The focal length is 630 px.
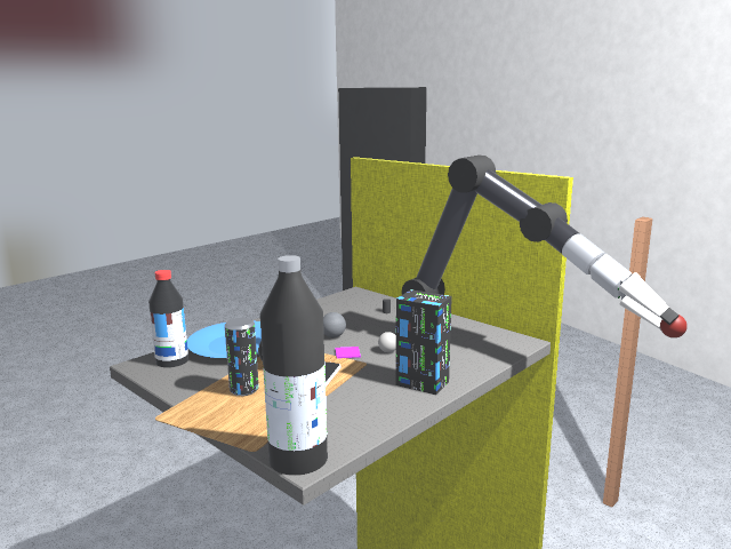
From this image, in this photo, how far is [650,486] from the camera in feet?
7.892

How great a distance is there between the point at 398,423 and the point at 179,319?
0.496 meters

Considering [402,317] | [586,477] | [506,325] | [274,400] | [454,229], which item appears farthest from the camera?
[586,477]

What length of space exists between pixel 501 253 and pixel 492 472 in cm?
56.0

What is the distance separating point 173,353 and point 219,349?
0.352 feet

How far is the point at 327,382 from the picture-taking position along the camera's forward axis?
3.823 ft

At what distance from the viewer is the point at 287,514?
7.457 feet

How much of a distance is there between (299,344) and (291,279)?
0.291 ft

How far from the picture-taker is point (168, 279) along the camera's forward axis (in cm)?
123.0

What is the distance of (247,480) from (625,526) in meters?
1.403

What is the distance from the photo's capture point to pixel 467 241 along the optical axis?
1454mm

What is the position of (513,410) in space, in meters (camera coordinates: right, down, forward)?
(0.346, 0.317, 1.466)

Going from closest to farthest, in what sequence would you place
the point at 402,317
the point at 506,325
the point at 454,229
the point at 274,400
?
the point at 274,400 < the point at 402,317 < the point at 454,229 < the point at 506,325

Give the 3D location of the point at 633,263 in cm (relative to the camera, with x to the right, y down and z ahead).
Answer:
(87.1, -3.5, 203.8)

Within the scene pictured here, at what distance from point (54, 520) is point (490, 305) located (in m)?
1.811

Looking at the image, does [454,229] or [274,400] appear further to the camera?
[454,229]

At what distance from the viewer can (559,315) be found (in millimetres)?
1339

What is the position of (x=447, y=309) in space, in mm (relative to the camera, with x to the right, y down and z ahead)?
(146, 62, 1120)

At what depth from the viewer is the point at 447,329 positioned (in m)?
1.134

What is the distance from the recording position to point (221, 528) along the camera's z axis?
2200 millimetres

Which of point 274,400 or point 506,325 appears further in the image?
point 506,325

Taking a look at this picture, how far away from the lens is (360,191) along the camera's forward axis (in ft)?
5.449

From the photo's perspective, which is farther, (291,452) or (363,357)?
(363,357)
